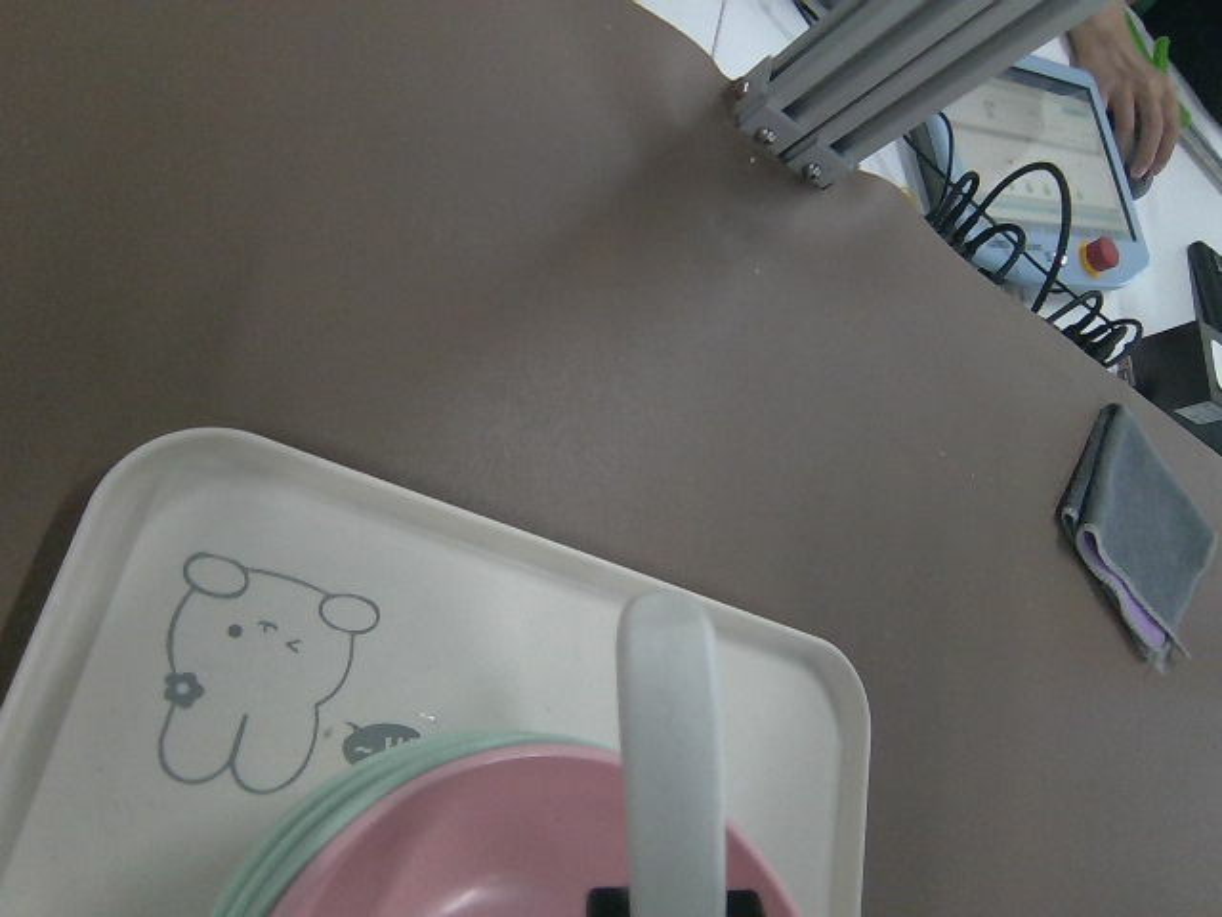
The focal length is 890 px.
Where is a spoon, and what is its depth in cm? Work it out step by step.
Position in the image: (669, 747)
Edge pixels: (622, 757), (721, 752)
Size in pixels = sqrt((721 - 622)^2 + (757 - 752)^2) = 99 px
Real size: about 1.5 cm
Distance = focal length * real size / size in pixels = 890 * 1.5 / 99 = 13.5 cm
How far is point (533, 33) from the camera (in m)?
0.387
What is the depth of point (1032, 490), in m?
0.519
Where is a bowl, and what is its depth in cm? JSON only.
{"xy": [518, 849], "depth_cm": 24.5}
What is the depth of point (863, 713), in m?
0.386
